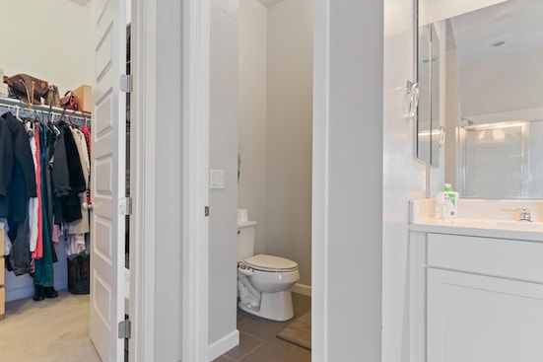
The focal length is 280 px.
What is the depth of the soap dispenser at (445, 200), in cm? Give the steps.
Opposite edges: (448, 183), (445, 218)
Actual size ~ 18.7 cm
Size in pixels = sqrt((448 - 445)**2 + (218 - 183)**2) = 35 px
Distance = focal length * actual size / size in pixels = 280 * 18.7 / 35 = 149.6 cm
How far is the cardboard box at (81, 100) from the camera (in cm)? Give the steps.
Opposite edges: (83, 84), (83, 112)
Actual size ~ 27.3 cm
Size in pixels = 112 - 84 = 28 px
Distance = focal length * actual size / size in pixels = 280 * 27.3 / 28 = 273.0 cm
